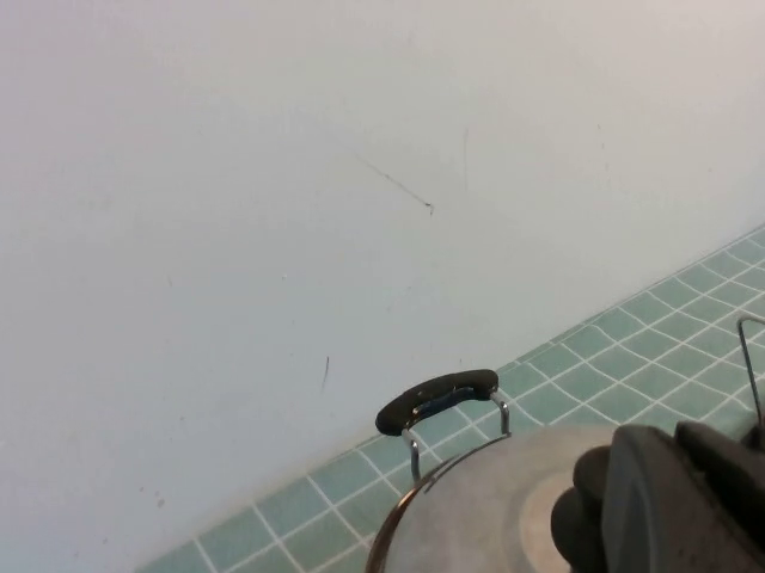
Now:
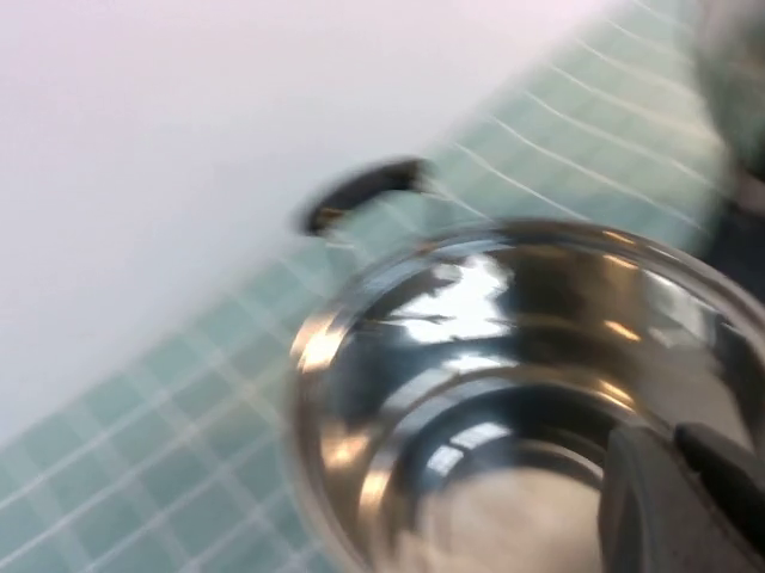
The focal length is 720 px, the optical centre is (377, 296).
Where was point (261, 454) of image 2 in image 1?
out of view
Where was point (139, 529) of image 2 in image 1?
out of view
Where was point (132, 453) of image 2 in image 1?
out of view
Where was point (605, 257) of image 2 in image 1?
hidden
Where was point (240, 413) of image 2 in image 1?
out of view
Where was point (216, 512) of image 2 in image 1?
out of view
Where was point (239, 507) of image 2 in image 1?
out of view
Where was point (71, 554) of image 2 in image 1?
out of view
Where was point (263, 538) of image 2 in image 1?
out of view
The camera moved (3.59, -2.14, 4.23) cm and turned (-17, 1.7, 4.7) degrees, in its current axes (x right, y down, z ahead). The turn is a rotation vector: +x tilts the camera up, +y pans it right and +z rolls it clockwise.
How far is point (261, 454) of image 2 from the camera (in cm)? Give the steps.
Same point in image 1: out of view, so can't triangulate
Depth ≈ 48.3 cm
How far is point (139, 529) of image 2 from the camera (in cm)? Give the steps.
Same point in image 1: out of view, so can't triangulate
Depth ≈ 45.7 cm
